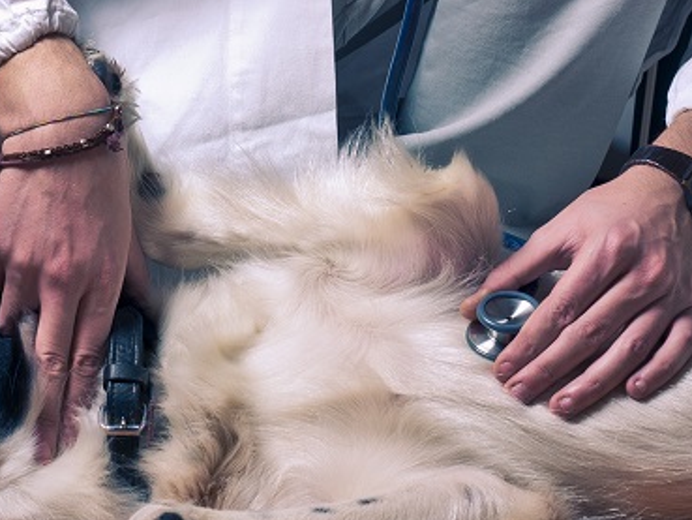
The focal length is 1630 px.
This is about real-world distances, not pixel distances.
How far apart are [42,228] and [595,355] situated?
16.9 inches

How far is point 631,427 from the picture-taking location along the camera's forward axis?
4.06ft

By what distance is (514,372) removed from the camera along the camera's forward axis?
1.25m

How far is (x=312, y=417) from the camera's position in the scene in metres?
1.25

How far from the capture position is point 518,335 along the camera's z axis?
1.25 meters

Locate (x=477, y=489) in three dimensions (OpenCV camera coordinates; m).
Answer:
(0.10, 0.17, 1.20)

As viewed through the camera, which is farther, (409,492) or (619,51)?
(619,51)

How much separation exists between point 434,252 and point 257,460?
22 centimetres

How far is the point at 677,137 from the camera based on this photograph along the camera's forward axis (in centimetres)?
139

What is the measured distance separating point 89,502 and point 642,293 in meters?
0.45

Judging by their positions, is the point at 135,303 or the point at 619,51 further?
the point at 619,51

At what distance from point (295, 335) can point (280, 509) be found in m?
0.17

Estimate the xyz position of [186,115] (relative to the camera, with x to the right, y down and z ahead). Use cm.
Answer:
(-14, -13, 145)

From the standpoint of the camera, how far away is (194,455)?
1236 millimetres

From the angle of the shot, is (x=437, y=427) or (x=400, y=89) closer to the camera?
(x=437, y=427)

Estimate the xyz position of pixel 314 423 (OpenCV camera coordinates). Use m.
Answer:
(-0.02, 0.12, 1.25)

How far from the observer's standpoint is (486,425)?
1238 millimetres

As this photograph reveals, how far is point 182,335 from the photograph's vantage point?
129cm

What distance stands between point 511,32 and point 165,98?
1.09 ft

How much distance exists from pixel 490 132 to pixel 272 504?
46 centimetres

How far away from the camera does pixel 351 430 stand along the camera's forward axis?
4.09 feet
